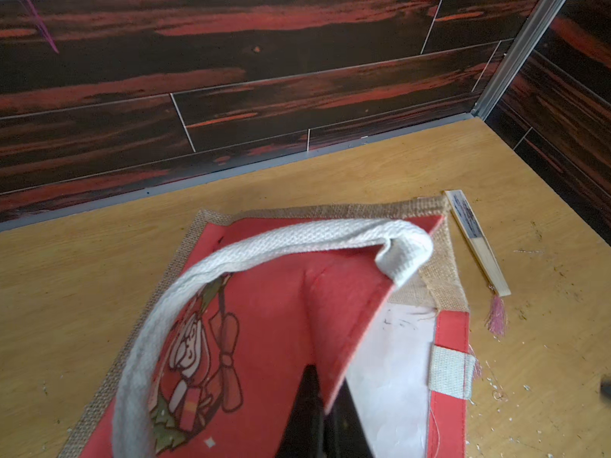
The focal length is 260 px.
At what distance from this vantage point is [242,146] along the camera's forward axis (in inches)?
19.55

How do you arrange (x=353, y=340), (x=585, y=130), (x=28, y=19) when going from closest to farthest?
(x=353, y=340)
(x=28, y=19)
(x=585, y=130)

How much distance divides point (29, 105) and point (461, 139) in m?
0.760

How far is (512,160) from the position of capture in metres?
0.571

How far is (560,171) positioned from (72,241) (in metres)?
0.952

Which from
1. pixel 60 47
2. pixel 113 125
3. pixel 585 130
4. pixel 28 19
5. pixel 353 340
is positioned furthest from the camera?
pixel 585 130

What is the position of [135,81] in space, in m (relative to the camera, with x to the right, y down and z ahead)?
(-0.223, -0.183, 0.354)

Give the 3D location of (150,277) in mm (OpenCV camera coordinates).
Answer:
(-232, 69, 399)

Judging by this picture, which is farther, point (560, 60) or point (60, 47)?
point (560, 60)

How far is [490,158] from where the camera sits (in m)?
0.569

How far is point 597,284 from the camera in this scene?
424mm

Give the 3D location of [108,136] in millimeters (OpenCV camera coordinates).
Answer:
(-289, -129, 398)

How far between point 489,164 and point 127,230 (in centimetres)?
73.1

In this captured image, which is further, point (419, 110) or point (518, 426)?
point (419, 110)

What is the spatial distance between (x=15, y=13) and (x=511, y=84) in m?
0.846

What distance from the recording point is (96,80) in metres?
0.339

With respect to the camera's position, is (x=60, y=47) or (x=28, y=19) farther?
(x=60, y=47)

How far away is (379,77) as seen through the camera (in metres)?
0.486

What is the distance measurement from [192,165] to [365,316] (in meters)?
0.486

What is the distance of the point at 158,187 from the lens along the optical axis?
19.27 inches

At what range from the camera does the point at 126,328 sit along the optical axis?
0.363 metres

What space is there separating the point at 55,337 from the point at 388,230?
1.512 ft

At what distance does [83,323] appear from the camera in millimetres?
365
